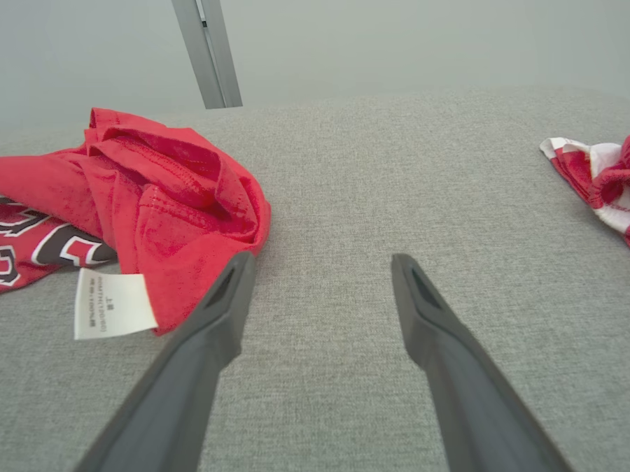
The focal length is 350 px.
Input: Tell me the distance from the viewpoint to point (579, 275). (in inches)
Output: 7
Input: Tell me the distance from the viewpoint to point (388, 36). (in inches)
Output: 23
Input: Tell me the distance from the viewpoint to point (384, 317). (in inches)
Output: 7
